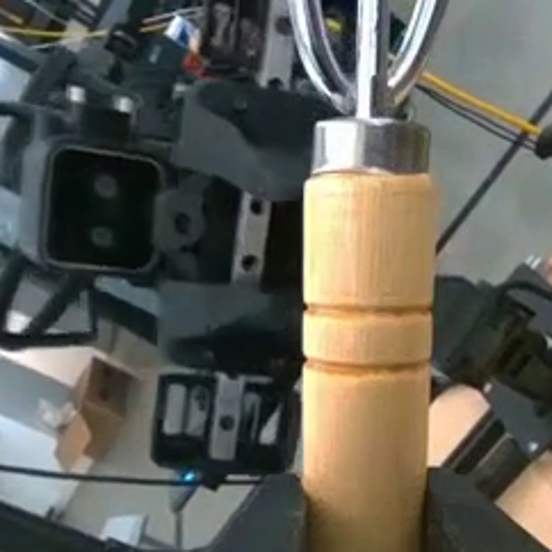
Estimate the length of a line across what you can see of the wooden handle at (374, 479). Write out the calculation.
Physical span ≈ 1.6 cm
Edge pixels: (303, 478), (424, 481)
Span in the image = √((424 − 303)² + (481 − 478)²) = 121 px
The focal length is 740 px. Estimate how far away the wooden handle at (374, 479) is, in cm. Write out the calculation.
Depth = focal length × physical span ÷ span in the image = 740 × 1.6 ÷ 121 = 9.8 cm
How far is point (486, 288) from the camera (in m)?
0.611
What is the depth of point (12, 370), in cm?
551.6
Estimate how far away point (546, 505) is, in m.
0.644
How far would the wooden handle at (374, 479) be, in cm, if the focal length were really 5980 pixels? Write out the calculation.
Depth = focal length × physical span ÷ span in the image = 5980 × 1.6 ÷ 121 = 79.1 cm
